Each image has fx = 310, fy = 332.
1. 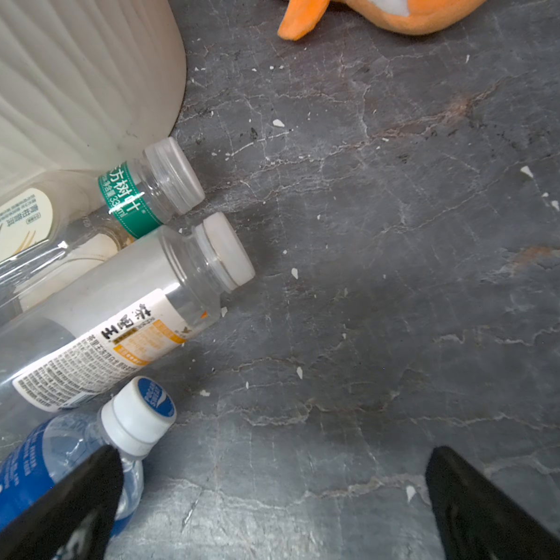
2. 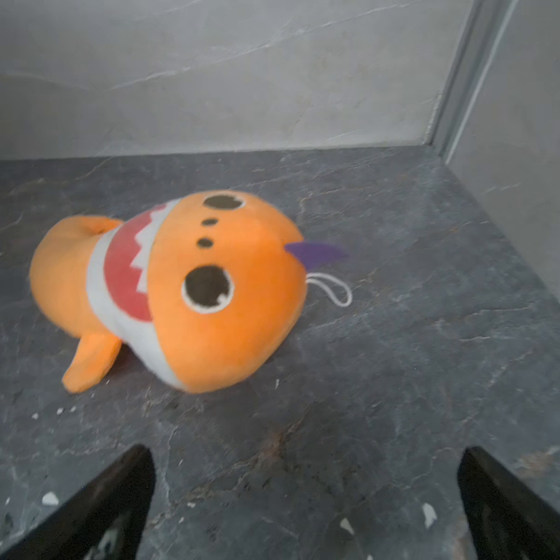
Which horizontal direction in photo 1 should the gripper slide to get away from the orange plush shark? left
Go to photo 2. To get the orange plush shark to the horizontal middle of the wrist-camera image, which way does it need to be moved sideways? right
